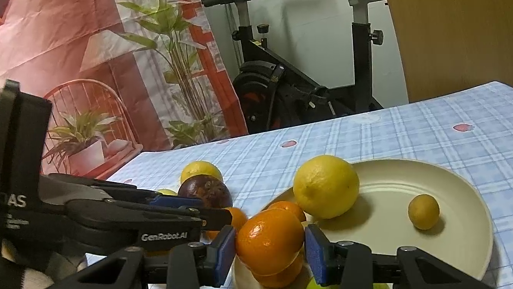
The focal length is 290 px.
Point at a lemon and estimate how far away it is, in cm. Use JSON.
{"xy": [327, 185], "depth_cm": 22.2}
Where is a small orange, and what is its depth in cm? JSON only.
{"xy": [271, 239], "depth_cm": 12.9}
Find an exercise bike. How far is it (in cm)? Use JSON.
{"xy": [275, 94], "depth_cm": 127.2}
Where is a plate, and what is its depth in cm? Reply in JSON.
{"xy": [378, 221], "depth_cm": 22.6}
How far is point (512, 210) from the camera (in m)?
0.173
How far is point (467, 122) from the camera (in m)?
0.326
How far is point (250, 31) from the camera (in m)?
1.236
